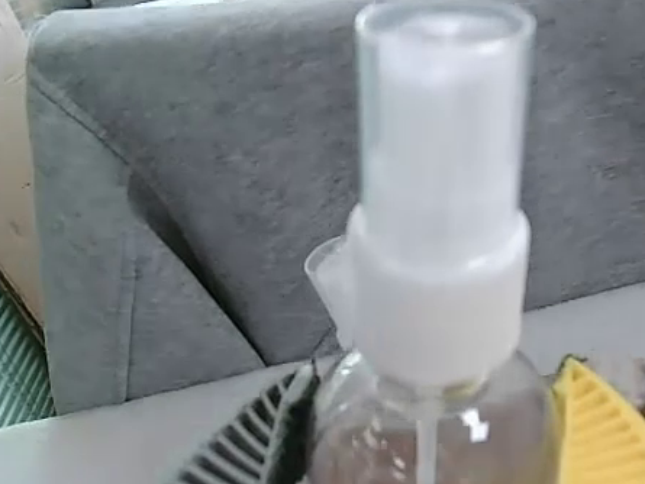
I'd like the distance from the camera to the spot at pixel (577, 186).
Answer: About 35.7 cm.
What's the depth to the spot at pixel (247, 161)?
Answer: About 33.8 cm.
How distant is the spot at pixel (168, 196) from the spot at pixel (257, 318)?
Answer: About 9.0 cm.
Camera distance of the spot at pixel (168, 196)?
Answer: About 34.0 cm.
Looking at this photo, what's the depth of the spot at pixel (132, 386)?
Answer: About 38.8 cm.
